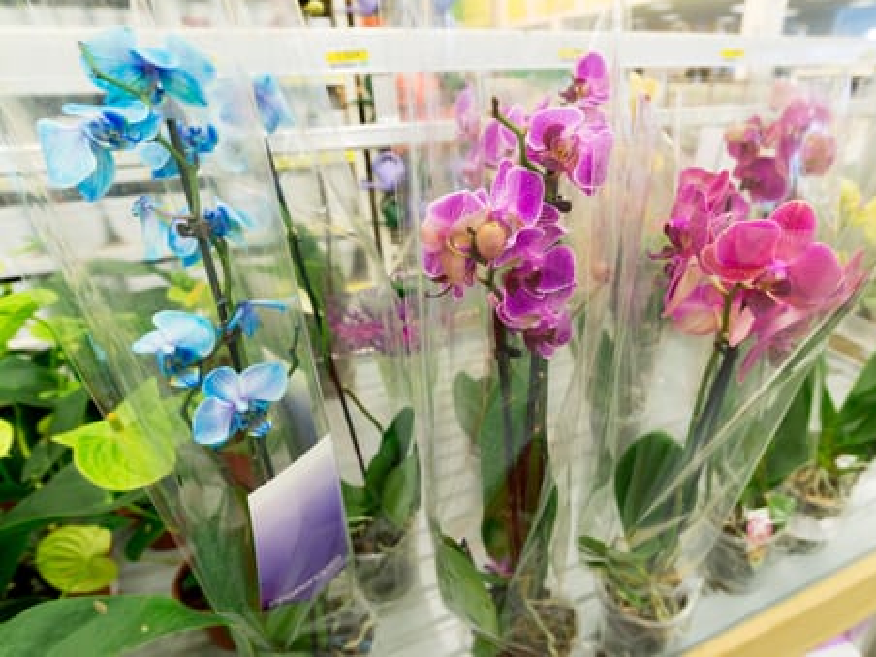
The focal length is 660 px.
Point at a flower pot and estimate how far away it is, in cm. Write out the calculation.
Position in the image: (814, 508)
Edges: (795, 553), (828, 473)
Apparent size = sqrt((828 - 795)**2 + (553 - 473)**2) = 87 px
Actual size ~ 10.4 cm
Distance from the camera = focal length * actual size / apparent size = 660 * 10.4 / 87 = 78.9 cm
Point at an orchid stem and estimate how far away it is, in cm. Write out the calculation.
Position in the image: (214, 274)
Edges: (171, 119), (268, 479)
Apparent size = sqrt((268 - 171)**2 + (479 - 119)**2) = 373 px
Actual size ~ 26.2 cm
Distance from the camera = focal length * actual size / apparent size = 660 * 26.2 / 373 = 46.4 cm
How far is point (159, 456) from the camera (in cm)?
52.2
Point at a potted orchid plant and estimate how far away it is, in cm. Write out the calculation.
Position in the image: (355, 351)
Edges: (270, 76), (406, 588)
Apparent size = sqrt((406 - 270)**2 + (588 - 76)**2) = 530 px
Actual size ~ 55.5 cm
Distance from the camera = focal length * actual size / apparent size = 660 * 55.5 / 530 = 69.1 cm
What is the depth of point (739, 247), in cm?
46.6
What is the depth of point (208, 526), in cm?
57.1
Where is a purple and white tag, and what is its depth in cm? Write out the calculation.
Position in the image: (299, 528)
Edges: (281, 603), (318, 440)
Apparent size = sqrt((318 - 281)**2 + (603 - 440)**2) = 167 px
Actual size ~ 13.7 cm
Distance from the camera = focal length * actual size / apparent size = 660 * 13.7 / 167 = 54.1 cm
